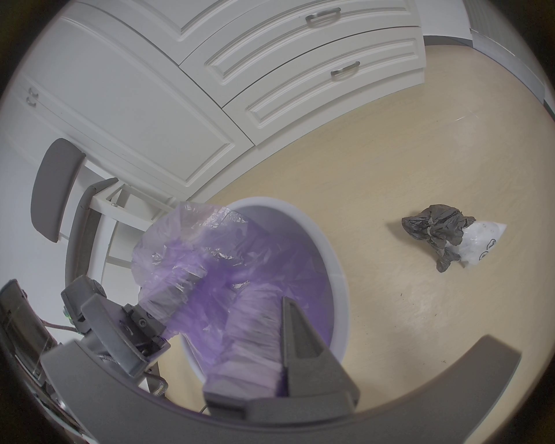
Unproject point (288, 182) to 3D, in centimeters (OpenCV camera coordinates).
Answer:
(3.4, -13.1, 48.0)

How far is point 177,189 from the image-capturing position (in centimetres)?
59.8

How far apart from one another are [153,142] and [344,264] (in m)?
0.70

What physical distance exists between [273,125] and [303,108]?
0.12 meters

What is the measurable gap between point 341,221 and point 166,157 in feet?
2.08

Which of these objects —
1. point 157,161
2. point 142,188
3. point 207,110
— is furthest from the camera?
point 142,188

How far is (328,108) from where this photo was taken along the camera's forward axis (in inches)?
17.37

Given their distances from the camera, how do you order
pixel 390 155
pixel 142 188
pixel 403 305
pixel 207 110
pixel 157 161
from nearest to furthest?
pixel 403 305 < pixel 390 155 < pixel 207 110 < pixel 157 161 < pixel 142 188

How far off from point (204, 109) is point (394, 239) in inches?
24.17

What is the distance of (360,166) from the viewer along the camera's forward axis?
367 mm

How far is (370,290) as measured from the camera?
258 mm

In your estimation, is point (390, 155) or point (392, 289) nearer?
point (392, 289)

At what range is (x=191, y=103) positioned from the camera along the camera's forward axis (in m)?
0.34

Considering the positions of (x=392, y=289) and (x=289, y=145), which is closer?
(x=392, y=289)

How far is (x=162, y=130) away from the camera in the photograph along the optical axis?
1.214 feet

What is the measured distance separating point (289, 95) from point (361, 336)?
25.77 inches

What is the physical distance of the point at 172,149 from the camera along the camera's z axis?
1.441 ft

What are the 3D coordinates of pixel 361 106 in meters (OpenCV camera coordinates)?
(0.318, -0.442, 0.437)

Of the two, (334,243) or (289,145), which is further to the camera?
(289,145)

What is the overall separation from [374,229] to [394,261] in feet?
0.27

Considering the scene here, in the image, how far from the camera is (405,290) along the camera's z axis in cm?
22.0

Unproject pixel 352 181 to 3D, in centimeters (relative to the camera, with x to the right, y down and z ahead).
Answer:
(19.8, -11.0, 36.4)

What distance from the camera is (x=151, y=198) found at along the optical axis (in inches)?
21.92
